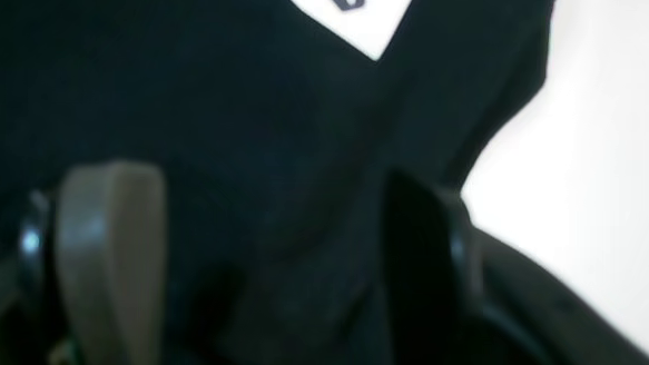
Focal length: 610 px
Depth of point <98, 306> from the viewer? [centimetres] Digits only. 7.9
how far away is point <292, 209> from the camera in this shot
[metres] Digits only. 0.160
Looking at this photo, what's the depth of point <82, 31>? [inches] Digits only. 6.0
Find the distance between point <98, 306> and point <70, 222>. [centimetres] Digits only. 1.2
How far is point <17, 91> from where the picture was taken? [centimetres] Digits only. 14.7
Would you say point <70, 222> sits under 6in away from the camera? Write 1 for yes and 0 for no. 1
